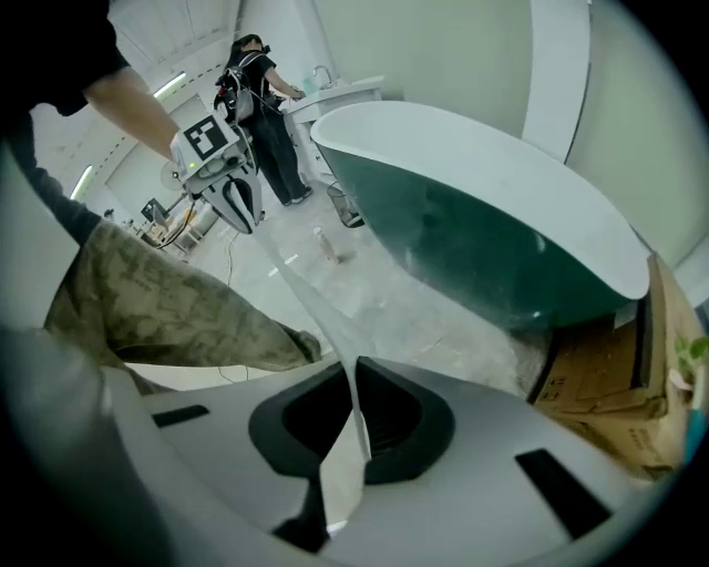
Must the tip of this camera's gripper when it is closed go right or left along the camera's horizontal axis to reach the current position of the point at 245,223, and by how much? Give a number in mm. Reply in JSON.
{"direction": "left", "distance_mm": 184}

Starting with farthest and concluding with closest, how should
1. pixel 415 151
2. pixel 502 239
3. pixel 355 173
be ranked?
1. pixel 415 151
2. pixel 355 173
3. pixel 502 239

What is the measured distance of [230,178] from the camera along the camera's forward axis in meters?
0.222

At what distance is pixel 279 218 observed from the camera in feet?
4.616

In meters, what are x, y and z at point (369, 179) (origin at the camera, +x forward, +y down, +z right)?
(0.445, -0.278, 0.036)

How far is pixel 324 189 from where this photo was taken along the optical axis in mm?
1520

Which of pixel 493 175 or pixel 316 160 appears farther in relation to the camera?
pixel 316 160

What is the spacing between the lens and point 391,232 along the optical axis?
613mm

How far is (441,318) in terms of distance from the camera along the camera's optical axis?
0.681 m

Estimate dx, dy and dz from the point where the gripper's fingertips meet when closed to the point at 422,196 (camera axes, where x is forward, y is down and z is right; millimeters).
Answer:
(261, -245, 165)

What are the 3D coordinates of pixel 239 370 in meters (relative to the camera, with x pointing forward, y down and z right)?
(0.745, 0.524, -0.650)

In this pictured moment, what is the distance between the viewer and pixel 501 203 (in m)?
0.249

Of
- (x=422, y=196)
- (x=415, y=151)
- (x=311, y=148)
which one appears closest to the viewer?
(x=422, y=196)

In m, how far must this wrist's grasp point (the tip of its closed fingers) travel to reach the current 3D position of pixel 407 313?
0.673

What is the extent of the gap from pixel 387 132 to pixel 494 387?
1249 mm

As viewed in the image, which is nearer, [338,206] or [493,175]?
[493,175]

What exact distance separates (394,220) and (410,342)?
1.603 feet

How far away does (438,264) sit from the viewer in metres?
0.567

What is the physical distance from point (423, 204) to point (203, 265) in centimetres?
202.1

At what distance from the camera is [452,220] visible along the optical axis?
365 millimetres

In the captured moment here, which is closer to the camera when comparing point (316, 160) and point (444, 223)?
point (444, 223)

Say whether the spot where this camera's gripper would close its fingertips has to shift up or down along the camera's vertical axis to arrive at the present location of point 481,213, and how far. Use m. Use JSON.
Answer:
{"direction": "up", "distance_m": 0.184}

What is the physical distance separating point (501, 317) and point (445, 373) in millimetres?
307

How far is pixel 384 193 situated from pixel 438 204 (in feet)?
0.528

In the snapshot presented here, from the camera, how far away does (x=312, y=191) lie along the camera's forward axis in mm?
1558

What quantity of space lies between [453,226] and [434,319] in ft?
1.486

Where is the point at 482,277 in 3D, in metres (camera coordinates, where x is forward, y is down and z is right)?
(0.440, 0.004, 0.381)
